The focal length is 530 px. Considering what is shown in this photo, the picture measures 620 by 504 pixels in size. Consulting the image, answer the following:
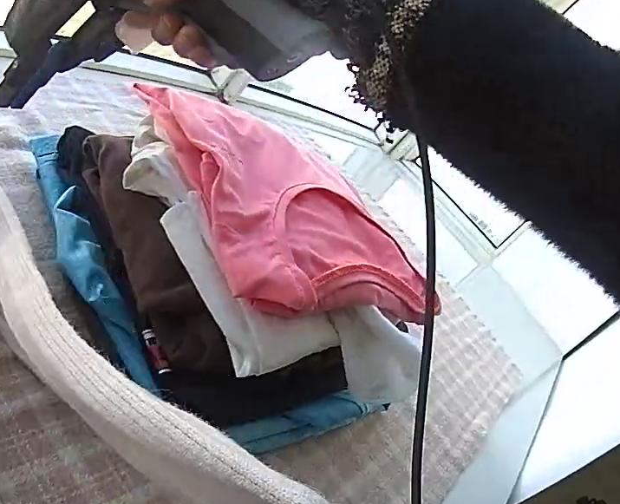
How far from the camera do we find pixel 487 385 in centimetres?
73.2

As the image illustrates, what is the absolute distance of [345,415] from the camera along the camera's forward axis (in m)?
0.394

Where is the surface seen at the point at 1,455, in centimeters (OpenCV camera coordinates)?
(-15.2, 9.0, 21.4)

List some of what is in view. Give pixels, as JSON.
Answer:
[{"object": "black cable", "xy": [425, 356]}]

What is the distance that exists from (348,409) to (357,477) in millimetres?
55

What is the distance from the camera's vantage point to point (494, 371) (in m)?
0.797

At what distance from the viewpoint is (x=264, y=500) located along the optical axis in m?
0.108

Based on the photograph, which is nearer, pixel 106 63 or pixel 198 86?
pixel 106 63

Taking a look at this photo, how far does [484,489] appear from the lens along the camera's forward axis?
514mm

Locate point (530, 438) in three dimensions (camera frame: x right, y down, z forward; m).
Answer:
(0.332, 0.266, 0.714)

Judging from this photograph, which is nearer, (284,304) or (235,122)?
(284,304)

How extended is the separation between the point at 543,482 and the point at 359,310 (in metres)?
0.461

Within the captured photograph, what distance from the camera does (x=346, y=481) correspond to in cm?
37.7

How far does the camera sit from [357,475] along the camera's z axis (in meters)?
0.390

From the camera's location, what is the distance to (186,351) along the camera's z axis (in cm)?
30.6

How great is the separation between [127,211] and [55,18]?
0.137 meters

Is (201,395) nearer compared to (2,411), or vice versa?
(2,411)

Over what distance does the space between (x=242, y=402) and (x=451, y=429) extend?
32.9cm
